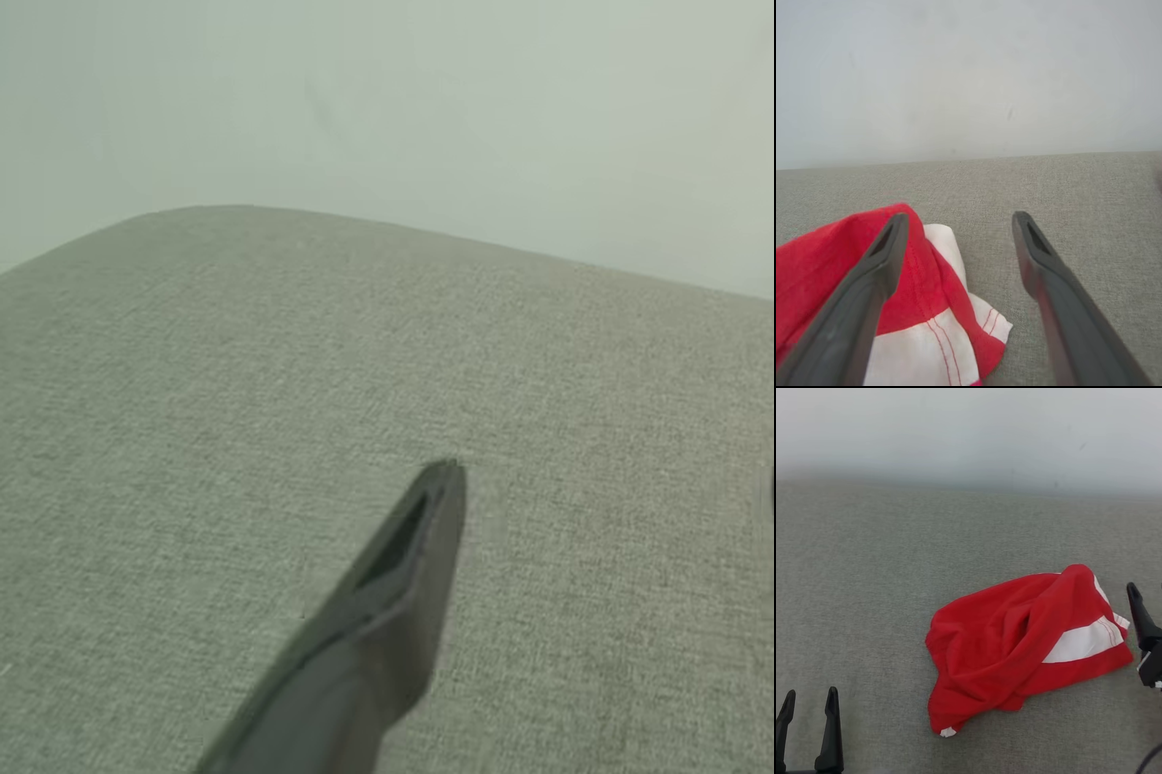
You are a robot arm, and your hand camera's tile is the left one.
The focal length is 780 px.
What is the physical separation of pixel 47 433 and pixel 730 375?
0.836 ft

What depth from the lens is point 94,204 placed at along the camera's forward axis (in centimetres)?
73.4

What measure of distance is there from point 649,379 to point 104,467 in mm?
196

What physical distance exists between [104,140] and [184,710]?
0.61 metres

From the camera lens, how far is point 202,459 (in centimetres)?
26.7

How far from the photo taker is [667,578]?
0.21 m

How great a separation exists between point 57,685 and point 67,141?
605mm

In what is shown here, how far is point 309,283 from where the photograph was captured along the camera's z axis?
0.39 m

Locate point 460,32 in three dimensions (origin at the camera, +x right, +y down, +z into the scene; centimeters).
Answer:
(5.4, -25.3, 57.4)

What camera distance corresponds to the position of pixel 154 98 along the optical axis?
0.68 meters

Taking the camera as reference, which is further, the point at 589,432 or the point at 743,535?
the point at 589,432

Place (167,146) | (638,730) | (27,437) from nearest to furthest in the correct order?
1. (638,730)
2. (27,437)
3. (167,146)

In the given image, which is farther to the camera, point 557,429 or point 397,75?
point 397,75

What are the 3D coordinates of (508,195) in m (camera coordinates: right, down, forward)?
(0.094, -0.150, 0.609)

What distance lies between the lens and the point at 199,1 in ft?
2.07

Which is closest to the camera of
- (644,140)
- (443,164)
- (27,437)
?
(27,437)

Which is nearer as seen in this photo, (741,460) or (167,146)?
(741,460)

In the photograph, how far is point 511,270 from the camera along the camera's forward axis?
1.371ft

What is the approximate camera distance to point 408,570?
0.286ft

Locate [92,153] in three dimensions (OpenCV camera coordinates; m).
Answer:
(-0.227, -0.186, 0.715)

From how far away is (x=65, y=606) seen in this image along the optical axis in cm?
22.0

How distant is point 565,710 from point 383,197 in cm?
52.1

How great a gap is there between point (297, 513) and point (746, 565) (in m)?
0.14
